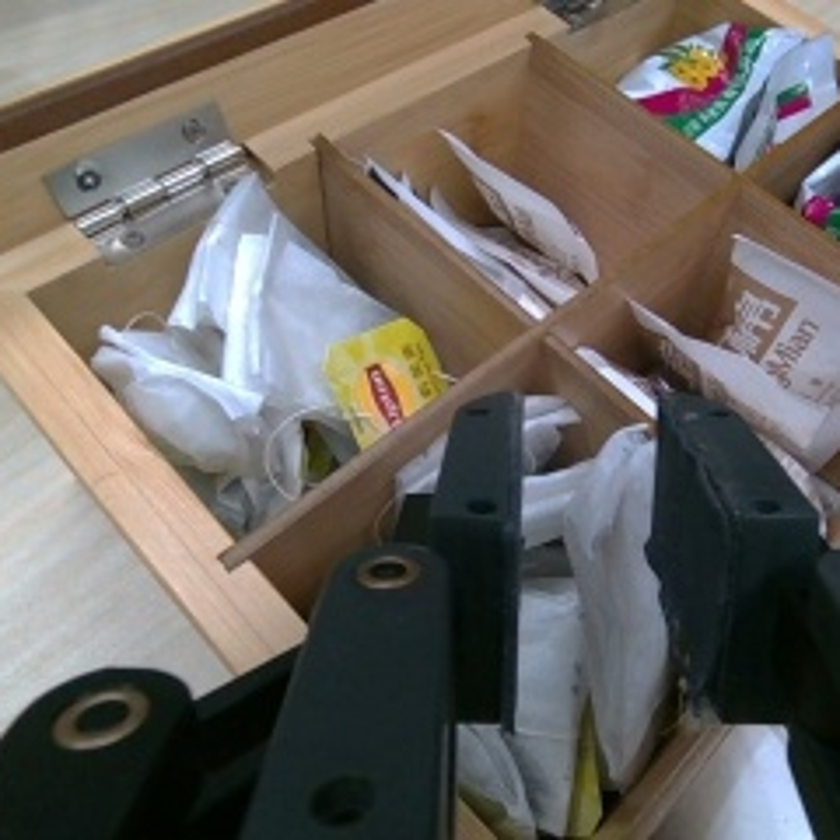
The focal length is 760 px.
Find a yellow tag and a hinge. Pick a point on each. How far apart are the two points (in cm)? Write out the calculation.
Yellow tag: pixel (383, 365), depth ≈ 15.7 cm
Hinge: pixel (148, 183), depth ≈ 15.9 cm
Gap in the image plane ≈ 6.3 cm
Depth gap = 15.9 − 15.7 = 0.2 cm
Total distance = √(gap in the image plane² + depth gap²) = √(6.3² + 0.2²) = 6.3 cm
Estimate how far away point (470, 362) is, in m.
0.170
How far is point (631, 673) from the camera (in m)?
0.121
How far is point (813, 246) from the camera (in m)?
0.172
